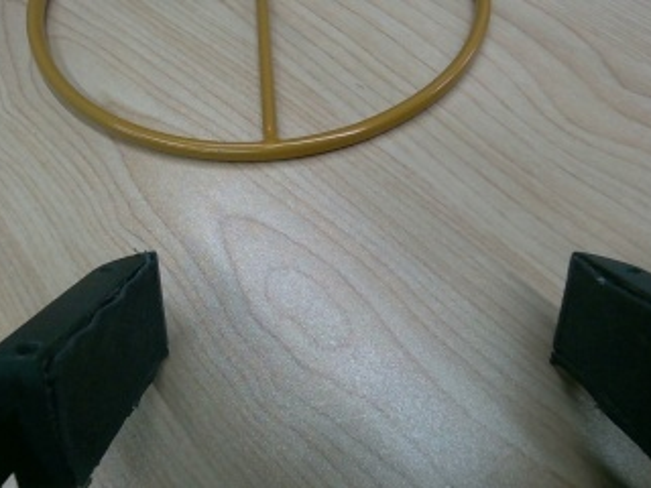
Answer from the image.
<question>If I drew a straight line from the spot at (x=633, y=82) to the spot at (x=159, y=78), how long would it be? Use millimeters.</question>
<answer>148 mm</answer>
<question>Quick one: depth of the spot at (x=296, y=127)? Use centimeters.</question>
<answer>12.9 cm</answer>
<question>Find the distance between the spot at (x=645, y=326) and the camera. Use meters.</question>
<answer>0.065 m</answer>
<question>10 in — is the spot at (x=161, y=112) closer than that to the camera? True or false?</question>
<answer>True</answer>
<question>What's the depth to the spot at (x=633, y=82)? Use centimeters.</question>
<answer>13.8 cm</answer>
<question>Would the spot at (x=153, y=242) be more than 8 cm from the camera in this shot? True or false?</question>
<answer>True</answer>
